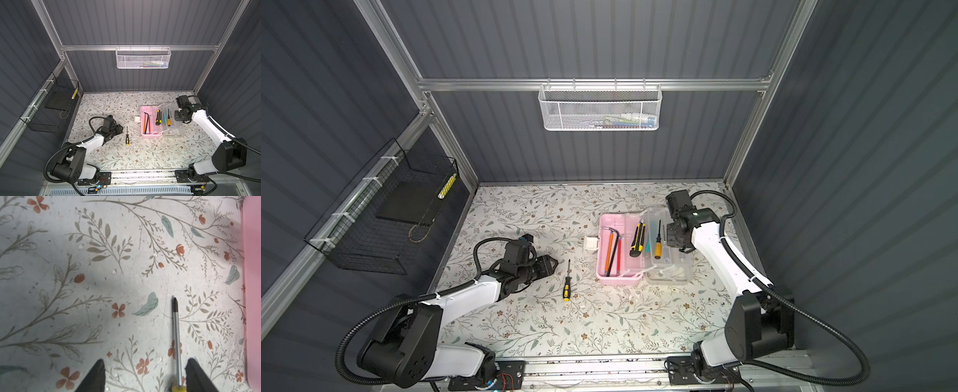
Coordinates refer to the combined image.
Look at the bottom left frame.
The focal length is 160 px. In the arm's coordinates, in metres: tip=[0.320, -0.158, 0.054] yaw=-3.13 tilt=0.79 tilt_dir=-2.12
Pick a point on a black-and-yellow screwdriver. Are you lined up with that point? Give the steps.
Black-and-yellow screwdriver: pixel (176, 344)
Spot straight below the gripper: (119, 352)
Gap right in the image ≈ 0.056 m
Gap up in the image ≈ 0.001 m
Image right, in the arm's axes = (cos(yaw), sin(yaw)) = (cos(-3.13), sin(-3.13)) = (-1.000, -0.012)
Image up, in the arm's axes = (-sin(yaw), cos(yaw)) = (0.012, -1.000)
Move = gap right × image right + gap up × image up = 0.056 × (-1.000, -0.012) + 0.001 × (0.012, -1.000) = (-0.056, -0.002) m
Goal = tip + move = (0.320, -0.158) + (-0.056, -0.002) = (0.264, -0.160) m
Length of the move = √((-0.056)² + (-0.002)²) = 0.056 m
Lined up (within 0.02 m)? 0.056 ≥ 0.02, so no
